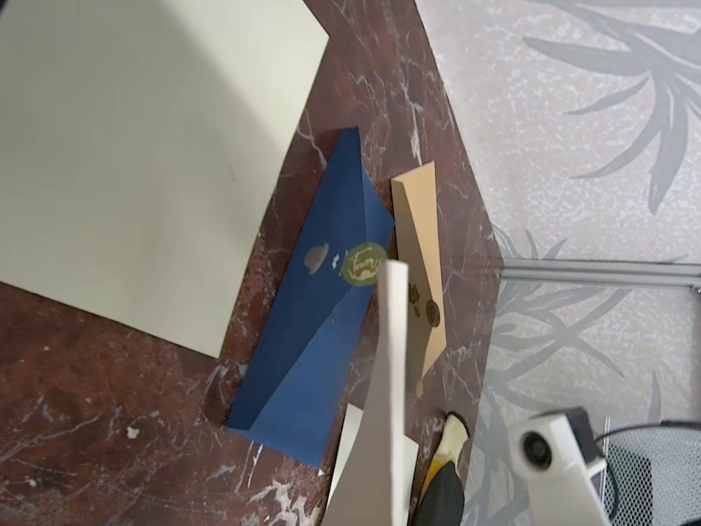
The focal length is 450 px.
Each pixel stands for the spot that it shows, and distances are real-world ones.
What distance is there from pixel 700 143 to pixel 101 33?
647mm

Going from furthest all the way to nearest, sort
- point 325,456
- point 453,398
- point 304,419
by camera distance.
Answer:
point 453,398
point 325,456
point 304,419

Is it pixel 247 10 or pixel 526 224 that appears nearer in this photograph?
pixel 247 10

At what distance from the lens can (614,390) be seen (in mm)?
738

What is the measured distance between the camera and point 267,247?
0.30 m

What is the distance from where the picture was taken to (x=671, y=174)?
602 mm

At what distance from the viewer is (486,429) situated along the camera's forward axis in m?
0.80

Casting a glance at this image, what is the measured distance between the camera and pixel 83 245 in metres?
0.20

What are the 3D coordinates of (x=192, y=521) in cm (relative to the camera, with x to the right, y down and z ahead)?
(-8.6, 13.4, 24.7)

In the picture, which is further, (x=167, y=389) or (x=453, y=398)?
(x=453, y=398)

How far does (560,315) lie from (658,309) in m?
0.17

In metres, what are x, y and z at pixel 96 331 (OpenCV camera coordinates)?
(-0.108, 0.029, 0.206)

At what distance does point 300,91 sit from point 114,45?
0.421 ft

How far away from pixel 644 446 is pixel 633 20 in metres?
0.55

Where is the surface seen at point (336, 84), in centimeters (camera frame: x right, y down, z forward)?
(-0.8, -12.2, 35.7)

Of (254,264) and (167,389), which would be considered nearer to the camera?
(167,389)

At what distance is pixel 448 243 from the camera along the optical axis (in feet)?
1.89

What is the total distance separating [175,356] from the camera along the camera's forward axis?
23.9 cm

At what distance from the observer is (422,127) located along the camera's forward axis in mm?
496

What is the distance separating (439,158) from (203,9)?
342 millimetres

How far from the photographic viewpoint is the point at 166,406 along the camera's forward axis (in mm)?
234

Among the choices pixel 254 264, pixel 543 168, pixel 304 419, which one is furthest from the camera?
pixel 543 168

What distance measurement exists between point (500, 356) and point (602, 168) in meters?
0.38
